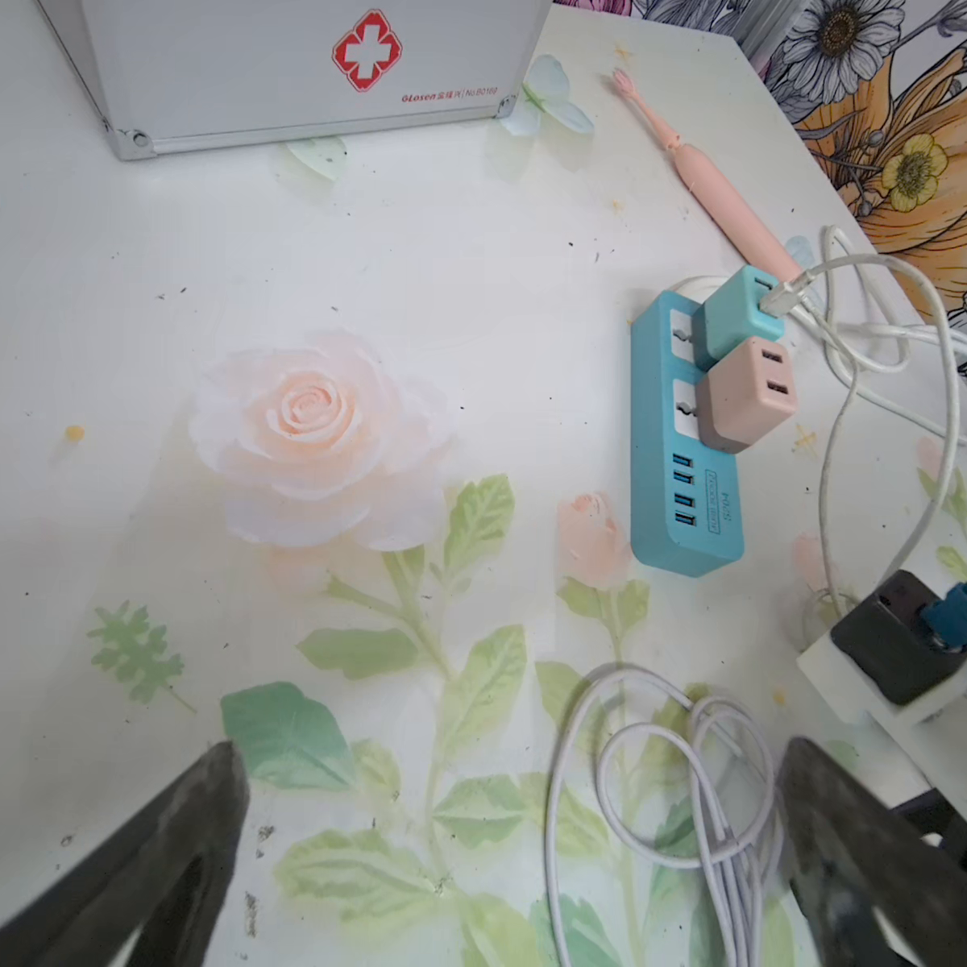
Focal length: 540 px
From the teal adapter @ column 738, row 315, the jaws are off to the left as seen in the photo.
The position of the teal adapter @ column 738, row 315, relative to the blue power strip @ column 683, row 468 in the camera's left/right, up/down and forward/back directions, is 32 mm to the right, 79 mm up and 5 mm forward.
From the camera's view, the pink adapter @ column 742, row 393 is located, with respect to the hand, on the right.
